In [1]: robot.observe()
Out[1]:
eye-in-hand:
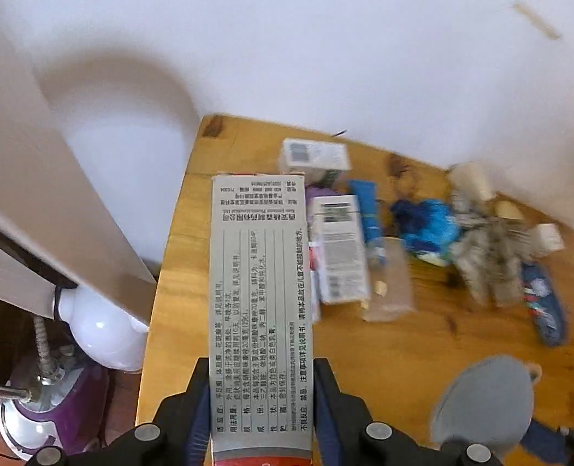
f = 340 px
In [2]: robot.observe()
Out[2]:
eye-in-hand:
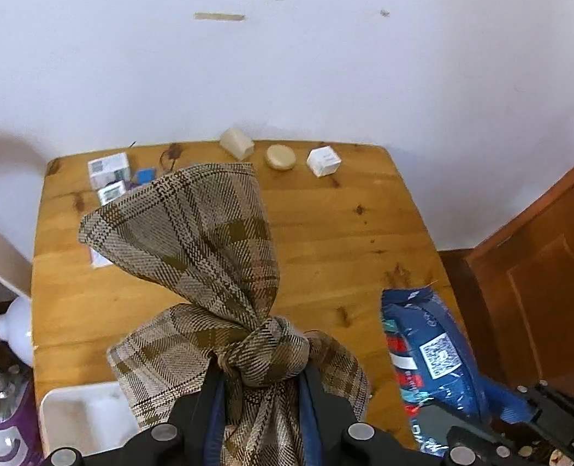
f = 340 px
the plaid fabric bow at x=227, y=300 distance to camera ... 10.7 cm
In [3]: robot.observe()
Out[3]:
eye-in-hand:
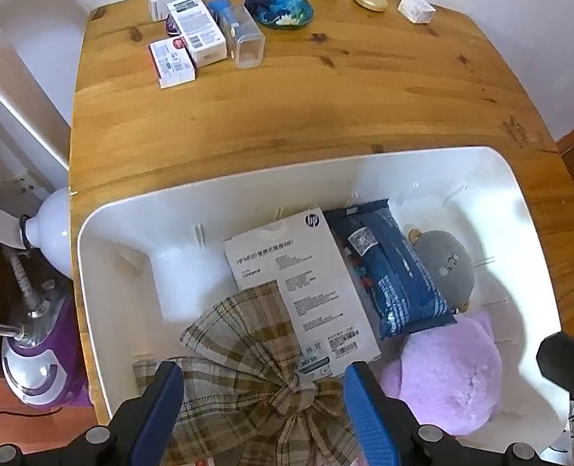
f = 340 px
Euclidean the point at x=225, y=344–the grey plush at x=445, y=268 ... 18.1 cm
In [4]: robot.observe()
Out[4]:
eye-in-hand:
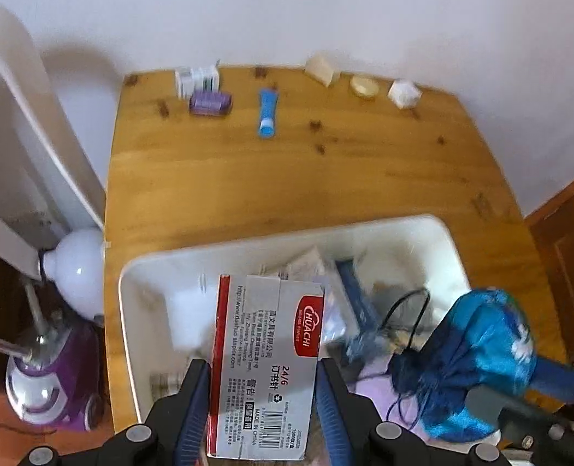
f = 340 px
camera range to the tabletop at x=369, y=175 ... 44.2 cm
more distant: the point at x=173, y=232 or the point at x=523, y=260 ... The point at x=523, y=260
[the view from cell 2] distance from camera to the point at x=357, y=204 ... 55.2 cm
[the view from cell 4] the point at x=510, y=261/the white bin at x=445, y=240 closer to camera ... The white bin at x=445, y=240
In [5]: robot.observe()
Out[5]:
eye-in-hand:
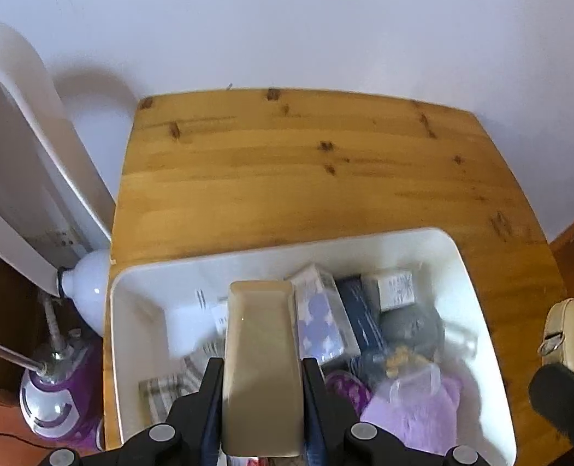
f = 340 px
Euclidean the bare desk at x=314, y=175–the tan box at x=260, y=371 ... 35.6 cm
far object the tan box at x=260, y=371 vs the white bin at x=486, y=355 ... The white bin
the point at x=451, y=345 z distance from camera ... 29.2 cm
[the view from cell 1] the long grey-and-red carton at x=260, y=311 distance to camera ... 10.7 cm
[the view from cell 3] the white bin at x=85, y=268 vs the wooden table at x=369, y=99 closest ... The white bin
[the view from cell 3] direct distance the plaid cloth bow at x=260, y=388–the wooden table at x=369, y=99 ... 28.7 cm
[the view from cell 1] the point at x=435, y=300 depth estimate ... 30.9 cm
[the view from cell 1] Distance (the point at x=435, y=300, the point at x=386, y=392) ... 10.7 cm
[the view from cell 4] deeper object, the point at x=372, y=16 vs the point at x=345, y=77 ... The point at x=345, y=77
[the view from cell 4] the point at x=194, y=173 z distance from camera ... 38.7 cm
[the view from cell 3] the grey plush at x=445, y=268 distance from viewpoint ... 24.9 cm
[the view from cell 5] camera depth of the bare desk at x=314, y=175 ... 42.6 cm
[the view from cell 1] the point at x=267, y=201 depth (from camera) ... 12.2 cm
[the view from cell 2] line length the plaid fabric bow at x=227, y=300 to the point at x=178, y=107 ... 42.8 cm
